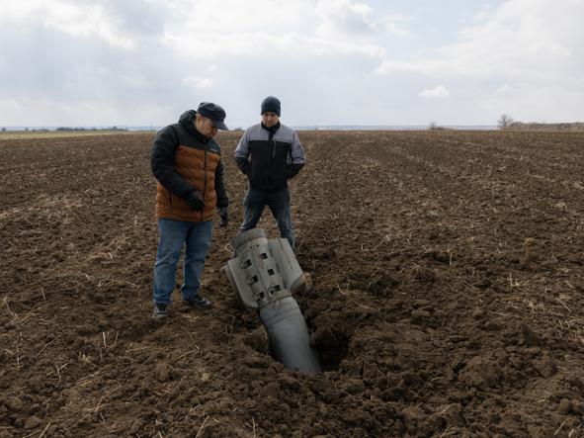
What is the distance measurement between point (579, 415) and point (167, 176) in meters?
3.35

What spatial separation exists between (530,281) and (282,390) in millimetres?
3204

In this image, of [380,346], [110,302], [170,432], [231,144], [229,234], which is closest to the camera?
[170,432]

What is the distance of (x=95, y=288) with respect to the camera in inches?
189

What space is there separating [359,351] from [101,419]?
2005mm

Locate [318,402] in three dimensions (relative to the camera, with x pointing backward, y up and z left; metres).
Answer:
(-2.98, -1.22, -0.18)

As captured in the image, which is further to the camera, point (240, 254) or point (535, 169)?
point (535, 169)

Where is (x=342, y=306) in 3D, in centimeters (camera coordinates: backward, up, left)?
(-448, -87, -50)

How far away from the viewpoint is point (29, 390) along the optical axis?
3052 mm

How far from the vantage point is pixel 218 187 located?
14.5ft

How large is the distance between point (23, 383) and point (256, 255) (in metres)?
2.06

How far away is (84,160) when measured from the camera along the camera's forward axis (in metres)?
16.9

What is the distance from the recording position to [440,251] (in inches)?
226

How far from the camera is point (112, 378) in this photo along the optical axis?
3242mm

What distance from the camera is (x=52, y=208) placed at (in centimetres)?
854

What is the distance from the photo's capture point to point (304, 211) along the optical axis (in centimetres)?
856

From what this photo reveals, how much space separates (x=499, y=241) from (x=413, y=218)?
5.73ft

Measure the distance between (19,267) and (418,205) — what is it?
6.70 m

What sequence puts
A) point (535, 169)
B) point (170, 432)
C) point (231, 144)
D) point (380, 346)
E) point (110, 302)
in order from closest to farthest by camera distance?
point (170, 432)
point (380, 346)
point (110, 302)
point (535, 169)
point (231, 144)

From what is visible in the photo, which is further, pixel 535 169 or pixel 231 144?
pixel 231 144

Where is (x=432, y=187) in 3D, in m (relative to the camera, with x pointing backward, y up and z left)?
(-10.59, 0.74, -3.29)

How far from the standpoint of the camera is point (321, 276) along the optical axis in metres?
5.36

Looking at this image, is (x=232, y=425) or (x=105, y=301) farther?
(x=105, y=301)
